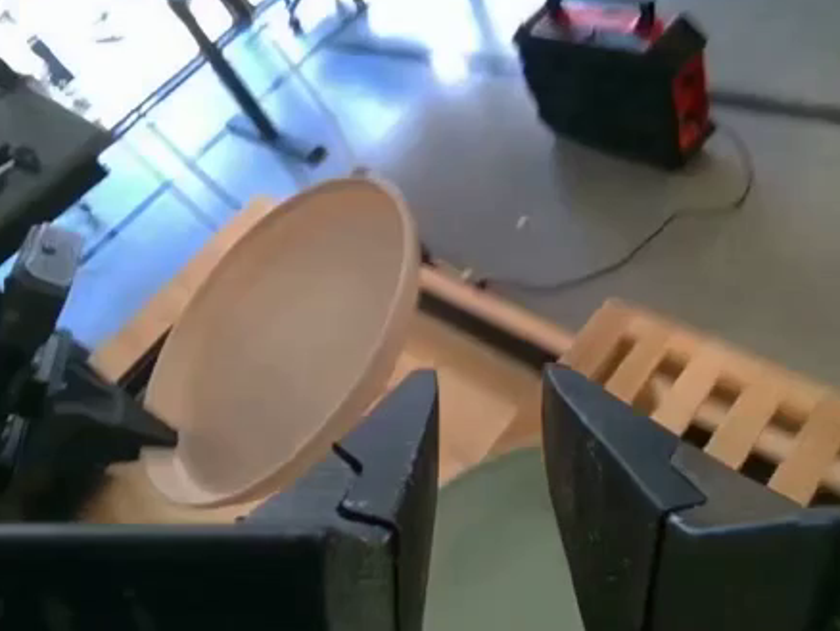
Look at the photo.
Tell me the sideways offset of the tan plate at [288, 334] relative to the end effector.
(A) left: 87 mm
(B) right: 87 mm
A
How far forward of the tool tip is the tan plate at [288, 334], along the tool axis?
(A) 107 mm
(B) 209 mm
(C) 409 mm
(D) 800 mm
B
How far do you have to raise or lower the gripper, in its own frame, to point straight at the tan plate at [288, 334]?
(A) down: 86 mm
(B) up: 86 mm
A
